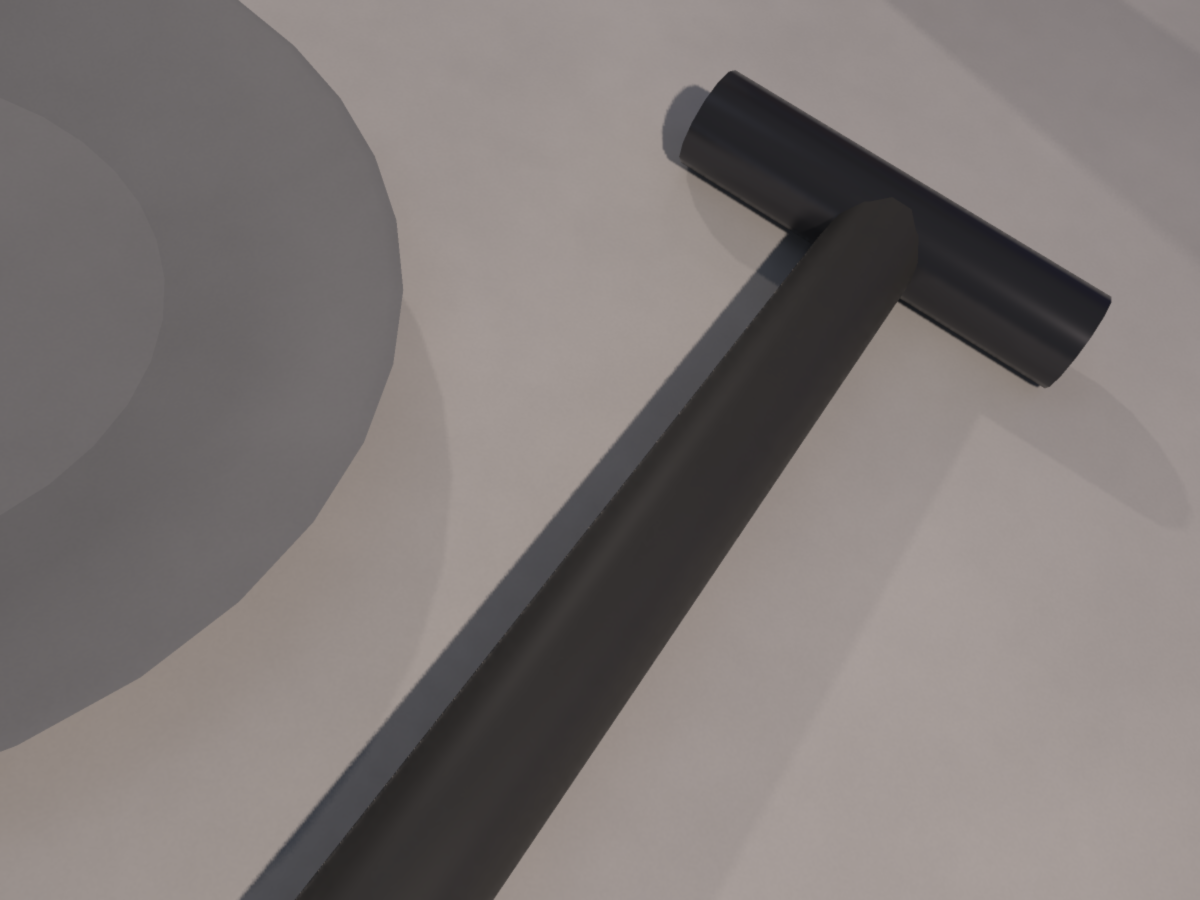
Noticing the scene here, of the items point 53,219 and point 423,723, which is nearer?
point 423,723

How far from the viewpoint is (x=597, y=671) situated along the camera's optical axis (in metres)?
0.203

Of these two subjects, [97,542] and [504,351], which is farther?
[504,351]

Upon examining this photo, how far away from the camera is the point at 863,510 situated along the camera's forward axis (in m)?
0.267

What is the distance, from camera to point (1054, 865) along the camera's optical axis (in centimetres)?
22.9

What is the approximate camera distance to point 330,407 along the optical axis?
227 mm

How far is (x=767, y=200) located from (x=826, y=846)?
6.25 inches

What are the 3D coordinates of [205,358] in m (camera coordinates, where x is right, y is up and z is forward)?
(-0.079, 0.018, 0.239)

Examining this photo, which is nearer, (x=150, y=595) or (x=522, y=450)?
(x=150, y=595)

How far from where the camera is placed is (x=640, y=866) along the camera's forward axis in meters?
0.210

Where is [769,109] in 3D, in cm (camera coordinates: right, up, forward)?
(4.2, 8.5, 29.7)

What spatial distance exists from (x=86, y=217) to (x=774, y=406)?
0.153 metres

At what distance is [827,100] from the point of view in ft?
1.144

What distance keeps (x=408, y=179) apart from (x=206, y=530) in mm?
117

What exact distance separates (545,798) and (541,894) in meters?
0.023

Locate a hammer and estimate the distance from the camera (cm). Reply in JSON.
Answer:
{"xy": [700, 485], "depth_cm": 22.8}

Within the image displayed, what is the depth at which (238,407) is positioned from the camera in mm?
230

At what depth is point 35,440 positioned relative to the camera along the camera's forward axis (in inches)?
8.83
